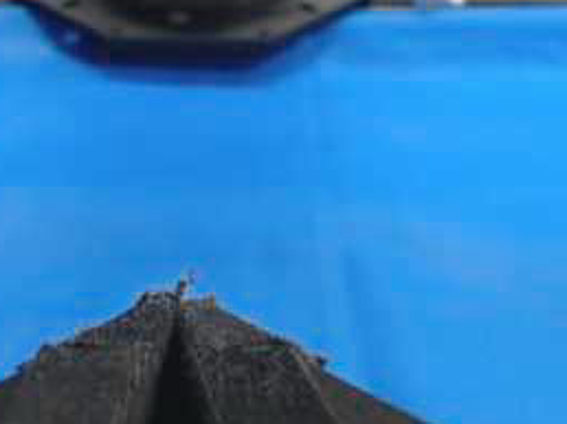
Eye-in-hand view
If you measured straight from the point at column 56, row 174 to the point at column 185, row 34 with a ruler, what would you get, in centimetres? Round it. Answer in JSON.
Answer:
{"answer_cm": 13}
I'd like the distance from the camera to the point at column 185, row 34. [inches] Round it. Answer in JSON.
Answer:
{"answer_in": 29}
